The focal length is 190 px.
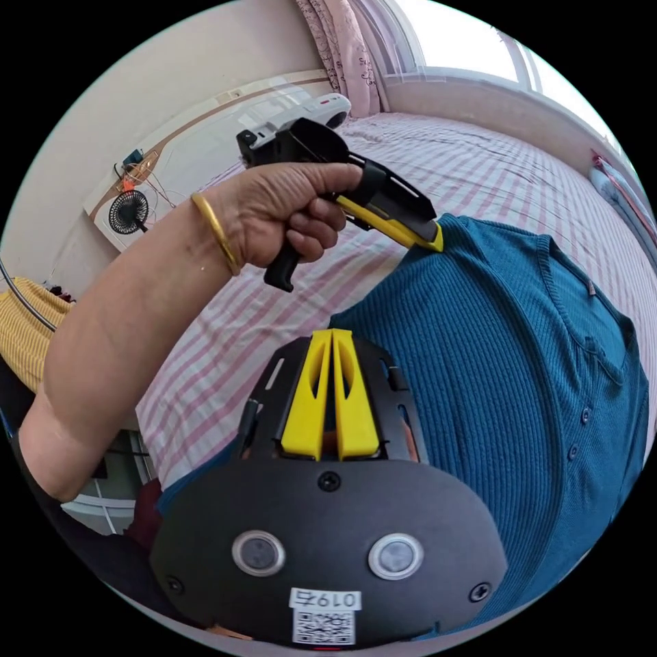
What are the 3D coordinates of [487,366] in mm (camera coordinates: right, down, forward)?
(186, 39, 183)

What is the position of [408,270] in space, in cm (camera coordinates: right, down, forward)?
(10.9, -9.0, 25.3)

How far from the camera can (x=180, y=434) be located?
28.1cm

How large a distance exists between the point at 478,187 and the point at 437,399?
1.924 feet

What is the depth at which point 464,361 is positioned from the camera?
0.20 metres

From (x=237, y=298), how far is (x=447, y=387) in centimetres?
41.7

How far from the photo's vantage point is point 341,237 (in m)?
0.38

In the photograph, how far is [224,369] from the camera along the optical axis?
319 mm

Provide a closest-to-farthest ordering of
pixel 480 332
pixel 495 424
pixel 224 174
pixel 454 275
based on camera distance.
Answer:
pixel 495 424, pixel 480 332, pixel 454 275, pixel 224 174

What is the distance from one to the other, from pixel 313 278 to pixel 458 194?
17.63 inches

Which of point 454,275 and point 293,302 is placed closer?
point 454,275

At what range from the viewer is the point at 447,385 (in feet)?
0.62

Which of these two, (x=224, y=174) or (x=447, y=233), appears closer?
(x=447, y=233)

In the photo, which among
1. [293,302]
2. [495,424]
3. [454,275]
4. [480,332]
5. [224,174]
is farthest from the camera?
[224,174]

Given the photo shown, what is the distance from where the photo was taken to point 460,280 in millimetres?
239

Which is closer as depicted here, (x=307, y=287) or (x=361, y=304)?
(x=361, y=304)

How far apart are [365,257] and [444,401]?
0.891 ft

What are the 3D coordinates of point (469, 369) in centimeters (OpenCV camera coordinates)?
(16.2, 4.2, 18.9)

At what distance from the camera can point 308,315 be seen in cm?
31.3

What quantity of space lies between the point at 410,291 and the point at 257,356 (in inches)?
10.16

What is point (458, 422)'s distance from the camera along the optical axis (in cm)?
17.0

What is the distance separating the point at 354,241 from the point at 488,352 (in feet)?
1.01

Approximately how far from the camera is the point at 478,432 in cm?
15.7
